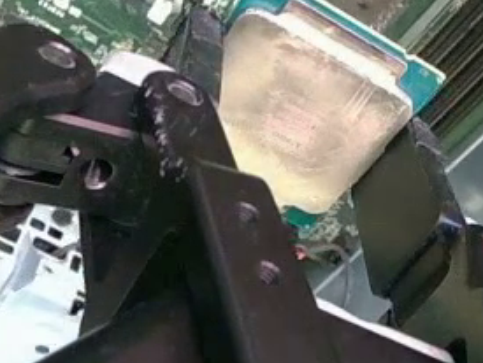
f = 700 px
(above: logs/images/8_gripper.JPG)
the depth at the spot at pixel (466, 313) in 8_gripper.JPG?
102 millimetres.

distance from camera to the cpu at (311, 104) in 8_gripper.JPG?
145 millimetres.

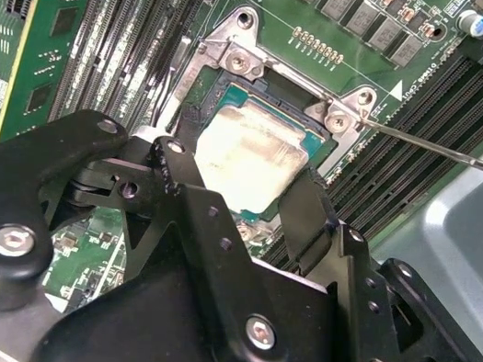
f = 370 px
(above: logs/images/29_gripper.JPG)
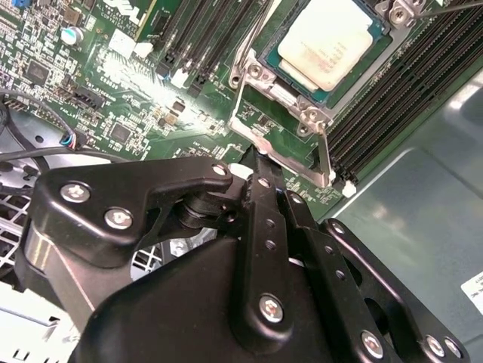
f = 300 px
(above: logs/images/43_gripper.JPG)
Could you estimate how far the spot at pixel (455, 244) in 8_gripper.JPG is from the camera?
121 millimetres.

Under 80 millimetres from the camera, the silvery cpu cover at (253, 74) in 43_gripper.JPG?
No.

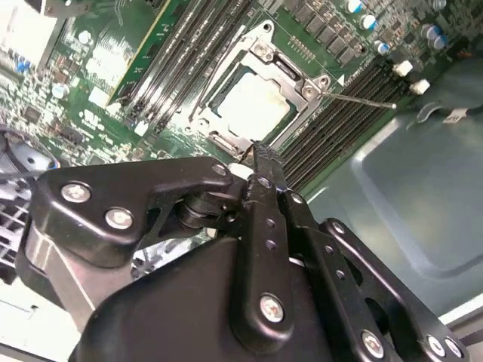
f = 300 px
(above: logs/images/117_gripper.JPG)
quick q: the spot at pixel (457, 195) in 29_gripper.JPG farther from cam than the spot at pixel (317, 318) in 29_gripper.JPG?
Yes.

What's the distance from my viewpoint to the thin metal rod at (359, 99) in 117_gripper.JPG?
221 millimetres.

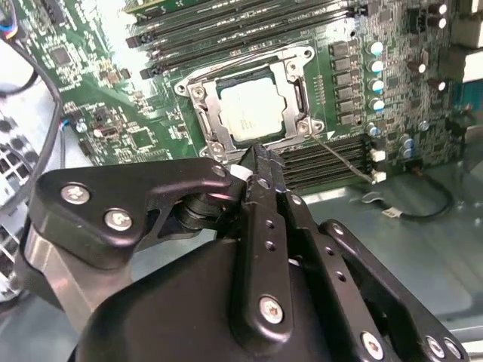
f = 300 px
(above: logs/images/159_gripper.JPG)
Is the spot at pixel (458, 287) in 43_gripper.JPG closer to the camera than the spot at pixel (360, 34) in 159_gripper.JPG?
Yes.

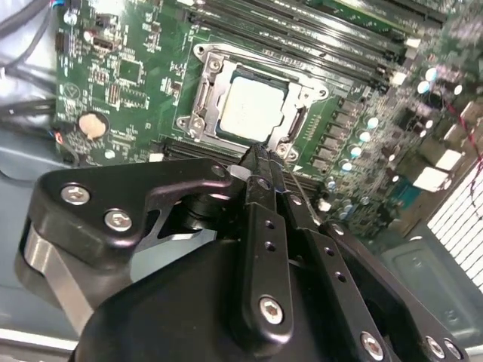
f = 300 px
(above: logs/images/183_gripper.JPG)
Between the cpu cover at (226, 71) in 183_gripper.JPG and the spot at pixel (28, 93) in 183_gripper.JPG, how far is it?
164 millimetres.

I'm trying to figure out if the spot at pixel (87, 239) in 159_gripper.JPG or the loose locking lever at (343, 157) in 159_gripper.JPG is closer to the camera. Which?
The spot at pixel (87, 239) in 159_gripper.JPG.

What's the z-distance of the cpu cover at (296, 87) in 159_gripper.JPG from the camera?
216 millimetres.

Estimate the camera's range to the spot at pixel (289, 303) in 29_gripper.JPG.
83 millimetres.

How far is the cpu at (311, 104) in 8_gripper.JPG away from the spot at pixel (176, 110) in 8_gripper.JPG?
47 millimetres.

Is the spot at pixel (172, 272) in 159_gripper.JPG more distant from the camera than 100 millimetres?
No.

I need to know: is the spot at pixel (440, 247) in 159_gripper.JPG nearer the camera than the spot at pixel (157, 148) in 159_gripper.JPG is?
Yes.

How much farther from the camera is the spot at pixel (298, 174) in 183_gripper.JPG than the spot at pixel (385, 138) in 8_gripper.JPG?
111 millimetres.

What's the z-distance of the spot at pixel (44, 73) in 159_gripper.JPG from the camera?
209 millimetres.

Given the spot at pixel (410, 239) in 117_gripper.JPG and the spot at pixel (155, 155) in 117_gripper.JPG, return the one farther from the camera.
The spot at pixel (155, 155) in 117_gripper.JPG.

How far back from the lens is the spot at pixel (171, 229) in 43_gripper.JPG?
105 millimetres.

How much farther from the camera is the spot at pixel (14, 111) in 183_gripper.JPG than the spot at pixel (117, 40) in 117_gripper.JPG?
34 millimetres.

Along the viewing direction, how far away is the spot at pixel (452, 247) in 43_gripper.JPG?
146 millimetres.

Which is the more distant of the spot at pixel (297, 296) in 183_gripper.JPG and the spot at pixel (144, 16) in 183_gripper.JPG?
The spot at pixel (144, 16) in 183_gripper.JPG.

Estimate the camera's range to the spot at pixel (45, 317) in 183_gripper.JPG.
140 millimetres.

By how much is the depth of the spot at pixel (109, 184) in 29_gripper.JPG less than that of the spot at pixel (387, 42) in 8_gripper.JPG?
38 millimetres.

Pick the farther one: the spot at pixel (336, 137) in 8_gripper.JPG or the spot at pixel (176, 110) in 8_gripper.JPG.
The spot at pixel (336, 137) in 8_gripper.JPG.

